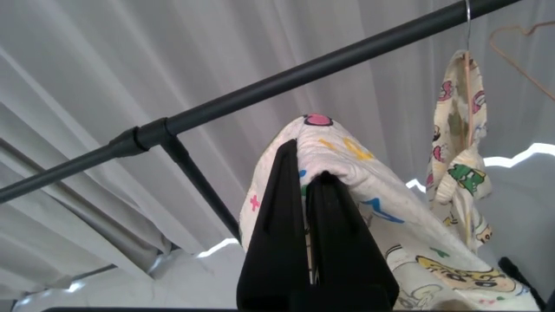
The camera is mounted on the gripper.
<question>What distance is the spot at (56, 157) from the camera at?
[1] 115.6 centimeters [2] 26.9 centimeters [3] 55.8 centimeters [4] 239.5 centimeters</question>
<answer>1</answer>
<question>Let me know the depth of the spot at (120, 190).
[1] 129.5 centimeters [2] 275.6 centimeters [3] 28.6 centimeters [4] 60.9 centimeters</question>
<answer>1</answer>
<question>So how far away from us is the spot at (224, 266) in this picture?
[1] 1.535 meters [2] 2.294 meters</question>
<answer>1</answer>
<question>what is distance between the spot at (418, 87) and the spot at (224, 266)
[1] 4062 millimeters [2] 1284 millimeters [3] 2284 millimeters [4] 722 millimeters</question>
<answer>2</answer>
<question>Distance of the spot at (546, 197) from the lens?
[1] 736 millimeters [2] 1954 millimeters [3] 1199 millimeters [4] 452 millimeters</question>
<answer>3</answer>
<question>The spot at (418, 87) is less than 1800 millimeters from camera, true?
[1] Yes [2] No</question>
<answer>1</answer>
